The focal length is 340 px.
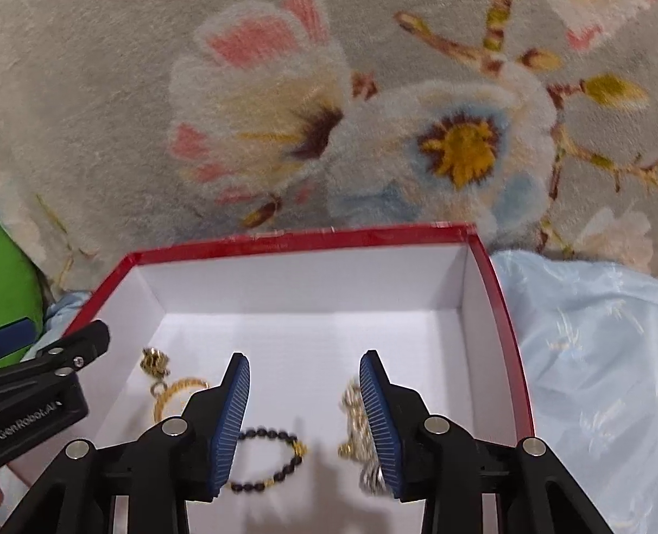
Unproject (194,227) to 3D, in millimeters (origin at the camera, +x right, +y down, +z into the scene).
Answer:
(-146, -44, 347)

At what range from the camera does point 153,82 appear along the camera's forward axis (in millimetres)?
228

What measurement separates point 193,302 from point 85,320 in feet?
0.38

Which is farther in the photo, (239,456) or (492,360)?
(239,456)

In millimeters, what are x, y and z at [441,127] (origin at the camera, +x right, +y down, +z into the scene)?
(90, -110, 240)

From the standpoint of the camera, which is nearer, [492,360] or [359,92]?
[492,360]

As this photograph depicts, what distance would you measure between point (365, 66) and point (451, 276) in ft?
0.58

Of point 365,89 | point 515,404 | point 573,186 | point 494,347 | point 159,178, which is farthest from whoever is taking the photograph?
point 159,178

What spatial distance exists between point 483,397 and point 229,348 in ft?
0.72

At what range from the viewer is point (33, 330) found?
16.0 cm

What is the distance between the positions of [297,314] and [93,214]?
10.82 inches

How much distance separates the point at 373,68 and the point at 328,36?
0.04 m

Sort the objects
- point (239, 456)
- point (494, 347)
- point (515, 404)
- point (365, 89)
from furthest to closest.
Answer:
1. point (365, 89)
2. point (239, 456)
3. point (494, 347)
4. point (515, 404)

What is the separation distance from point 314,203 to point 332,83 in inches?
4.56

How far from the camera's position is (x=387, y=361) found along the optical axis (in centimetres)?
25.9

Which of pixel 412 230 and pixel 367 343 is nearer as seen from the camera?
pixel 412 230

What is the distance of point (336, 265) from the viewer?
0.27 meters

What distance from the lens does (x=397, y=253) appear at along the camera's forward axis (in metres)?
0.26

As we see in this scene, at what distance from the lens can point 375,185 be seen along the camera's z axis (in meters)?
0.29

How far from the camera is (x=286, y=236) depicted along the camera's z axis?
0.869 feet

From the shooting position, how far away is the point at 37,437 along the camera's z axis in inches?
2.82

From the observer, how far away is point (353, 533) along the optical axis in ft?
0.52

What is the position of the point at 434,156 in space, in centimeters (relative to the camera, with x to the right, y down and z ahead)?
(8.8, -9.1, 25.9)
